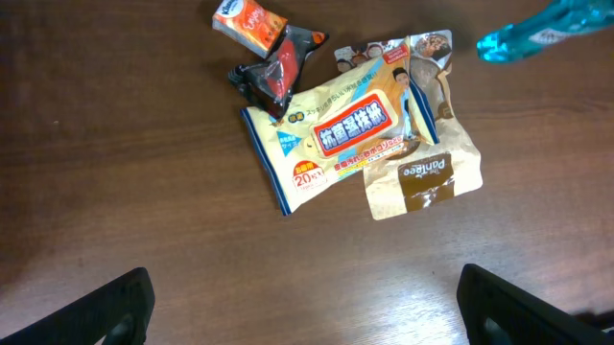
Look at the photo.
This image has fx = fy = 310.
Across and up/down, how far is the blue mouthwash bottle from where the TCP is pointing? Use a full sentence. Before approaching the blue mouthwash bottle, the arm must first move 10.5 in to the right and 3.0 in up.
If the end effector travels 4.9 in straight along where it's pointed, does it stop short of the blue mouthwash bottle? Yes.
How much left-right adjustment before the fingers are lined up with the packet at 252,25? Use a full sentence. The left-right offset of the packet at 252,25 with respect to the end effector is 2.5 in to the left.
Would the hand remain short of the packet at 252,25 following a 9 in forward move along its axis? Yes.
Robot, how far up or down in your own frame do you need to shift to line up with the packet at 252,25? Use a full sentence. The TCP, moving up or down in the tool frame to center on the packet at 252,25, needs to go 2.7 in up.
